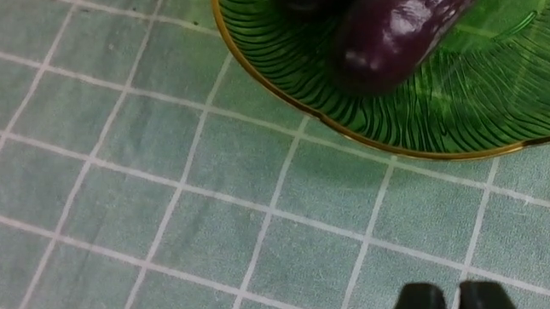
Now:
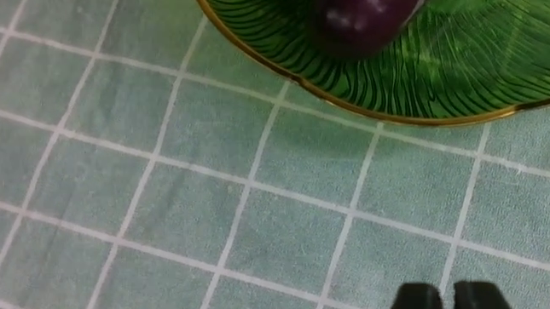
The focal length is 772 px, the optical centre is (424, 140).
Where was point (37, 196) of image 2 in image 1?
[69, 221]
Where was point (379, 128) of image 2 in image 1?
[393, 160]
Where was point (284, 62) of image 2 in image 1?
[304, 98]
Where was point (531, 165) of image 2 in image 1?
[538, 197]
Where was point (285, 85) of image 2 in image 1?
[305, 119]
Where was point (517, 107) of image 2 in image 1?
[524, 143]
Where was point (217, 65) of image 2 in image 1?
[242, 100]
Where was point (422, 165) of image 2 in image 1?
[434, 196]
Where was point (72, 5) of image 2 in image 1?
[106, 42]
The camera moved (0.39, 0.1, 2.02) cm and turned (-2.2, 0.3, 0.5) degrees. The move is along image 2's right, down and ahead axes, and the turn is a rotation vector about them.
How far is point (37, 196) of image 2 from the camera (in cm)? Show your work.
Same point in image 1: (69, 221)
Lens distortion: small
With the camera's turn undone = (69, 221) rotated by (2.2, -0.3, -0.5) degrees = (66, 194)
Parallax in x = 66 − 37 = 29 px
Pixels from centre = 66 − 424 = -358 px
Depth = (focal length × move right − pixels from centre × move ahead) ÷ parallax = (772 × 0.39 − (-358) × 2.02) ÷ 29 = (301.08 − (-723.16)) ÷ 29 = 1024.24 ÷ 29 = 35.3 cm
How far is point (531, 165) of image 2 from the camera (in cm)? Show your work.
Same point in image 1: (538, 197)
Lens distortion: small
With the camera's turn undone = (538, 197) rotated by (2.2, -0.3, -0.5) degrees = (534, 166)
Parallax in x = 534 − 531 = 3 px, too small to triangulate
Depth ≈ 34.0 cm
